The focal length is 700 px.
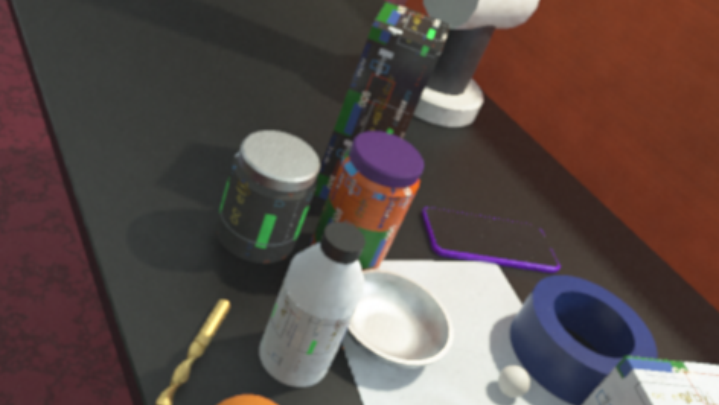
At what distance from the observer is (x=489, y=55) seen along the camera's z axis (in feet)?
4.056

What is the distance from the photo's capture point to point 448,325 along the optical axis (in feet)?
2.078

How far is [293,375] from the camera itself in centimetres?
55.4

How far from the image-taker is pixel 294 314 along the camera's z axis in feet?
1.707

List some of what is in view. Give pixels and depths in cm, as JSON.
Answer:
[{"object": "bowl", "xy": [399, 322], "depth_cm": 64.9}, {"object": "phone", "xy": [488, 239], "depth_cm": 78.5}]

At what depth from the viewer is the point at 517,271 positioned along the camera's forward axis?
772 mm

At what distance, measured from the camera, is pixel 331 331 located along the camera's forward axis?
1.725ft

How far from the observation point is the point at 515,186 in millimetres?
905

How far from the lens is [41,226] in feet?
4.940
